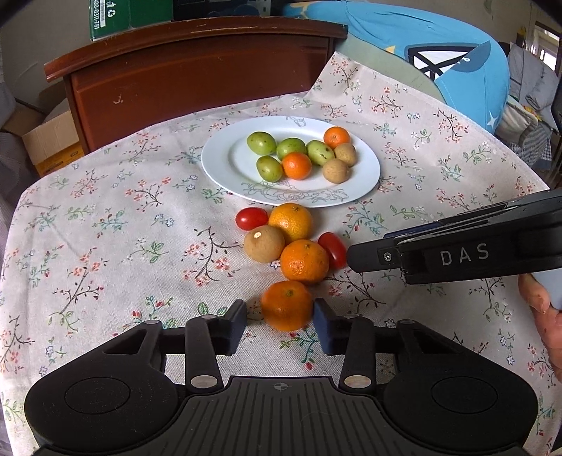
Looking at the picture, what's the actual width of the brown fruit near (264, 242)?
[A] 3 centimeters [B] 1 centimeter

A

